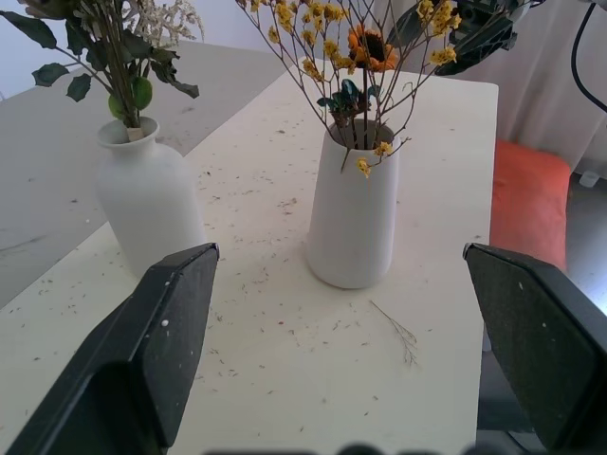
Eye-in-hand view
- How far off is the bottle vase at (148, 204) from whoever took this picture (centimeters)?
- 28.7 centimeters
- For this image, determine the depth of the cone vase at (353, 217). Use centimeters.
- 29.1 centimeters
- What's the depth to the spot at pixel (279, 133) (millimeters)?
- 553 millimeters
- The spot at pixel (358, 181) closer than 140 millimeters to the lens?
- No
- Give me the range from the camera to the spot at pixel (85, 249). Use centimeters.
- 37.8 centimeters
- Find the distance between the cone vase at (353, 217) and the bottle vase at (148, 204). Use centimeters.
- 15.8 centimeters
